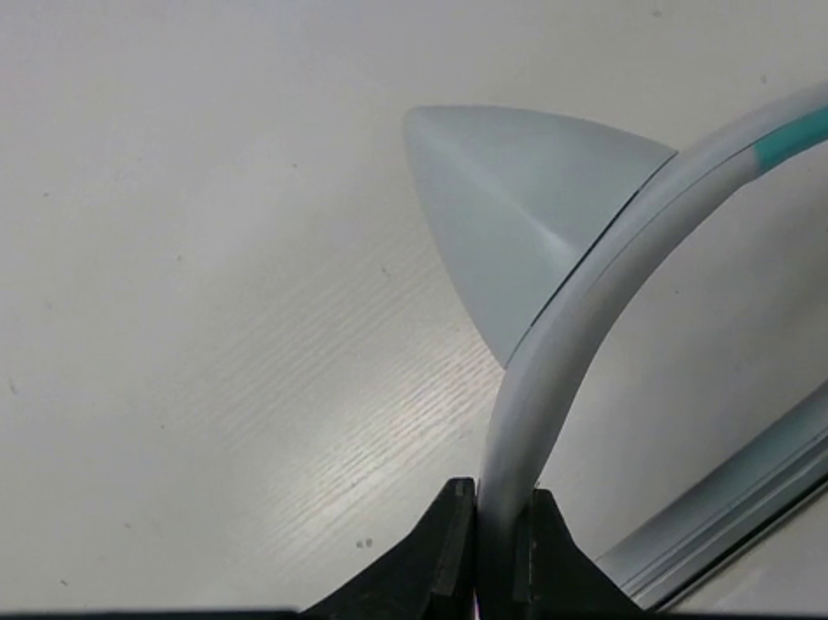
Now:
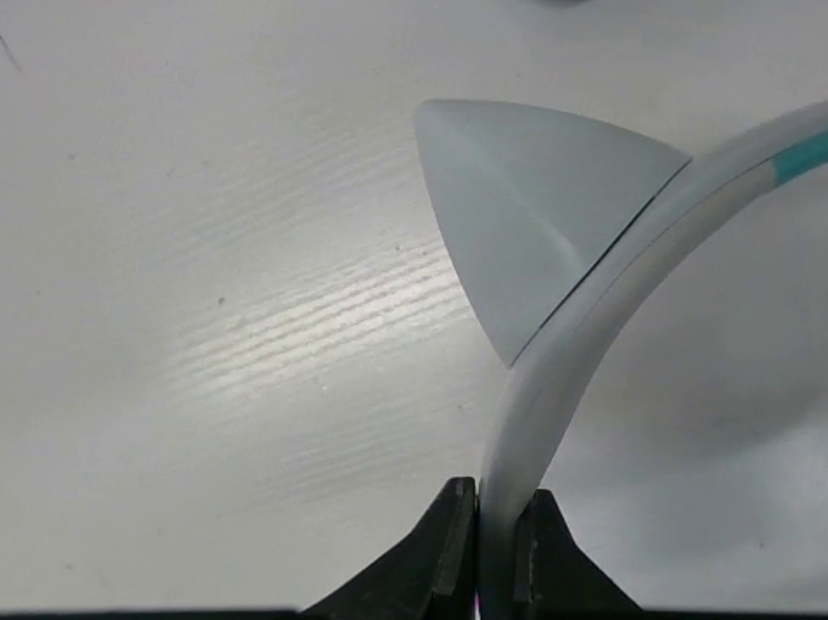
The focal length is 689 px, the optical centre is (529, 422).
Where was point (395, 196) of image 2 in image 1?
[280, 126]
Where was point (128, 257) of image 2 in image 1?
[105, 251]
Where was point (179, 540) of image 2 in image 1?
[205, 468]
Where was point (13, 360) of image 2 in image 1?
[45, 365]
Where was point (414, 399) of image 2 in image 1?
[348, 276]
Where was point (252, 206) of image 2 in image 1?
[181, 176]
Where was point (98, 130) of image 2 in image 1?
[59, 166]
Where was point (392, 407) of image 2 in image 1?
[333, 290]
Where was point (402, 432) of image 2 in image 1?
[348, 307]
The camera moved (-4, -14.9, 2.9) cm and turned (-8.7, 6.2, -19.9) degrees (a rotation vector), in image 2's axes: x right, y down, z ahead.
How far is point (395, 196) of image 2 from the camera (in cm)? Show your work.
Same point in image 1: (280, 126)
Lens distortion: small
Without the rotation = (280, 126) rotated by (8.7, -6.2, 19.9) degrees = (319, -114)
Disparity in y = -114 - 196 = -310 px
Pixels from centre = -114 - 422 = -536 px
Depth = (focal length * move down - pixels from centre * move ahead) / disparity = (689 * (-14.9) - (-536) * 2.9) / (-310) = (-10266.1 - (-1554.4)) / (-310) = -8711.7 / (-310) = 28.1 cm
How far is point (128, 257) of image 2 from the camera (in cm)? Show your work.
Same point in image 1: (105, 251)
Lens distortion: small
Without the rotation = (105, 251) rotated by (8.7, -6.2, 19.9) degrees = (79, -54)
Disparity in y = -54 - 257 = -311 px
Pixels from centre = -54 - 422 = -476 px
Depth = (focal length * move down - pixels from centre * move ahead) / disparity = (689 * (-14.9) - (-476) * 2.9) / (-311) = (-10266.1 - (-1380.4)) / (-311) = -8885.7 / (-311) = 28.6 cm
